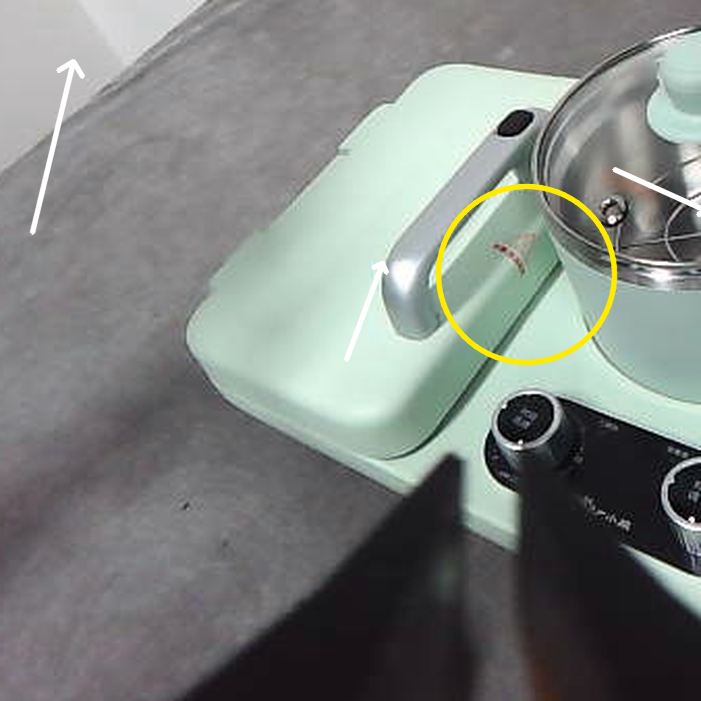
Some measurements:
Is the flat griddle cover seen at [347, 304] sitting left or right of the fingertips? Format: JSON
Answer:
{"value": "left"}
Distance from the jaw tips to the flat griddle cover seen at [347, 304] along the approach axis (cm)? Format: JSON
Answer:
{"value_cm": 33.3}
